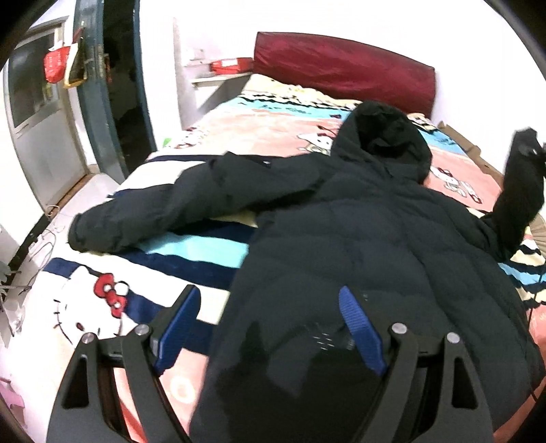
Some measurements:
Operator: Give a pixel on the black puffer jacket, and its distance along the optical axis in mm.
Robot: (375, 258), 249 mm
Operator: At which pixel can you see the striped cartoon blanket, and how far away, in mm?
Robot: (191, 252), 286 mm
Operator: At which pixel can you see a red headboard, and how far away, in mm?
Robot: (341, 68), 1124 mm
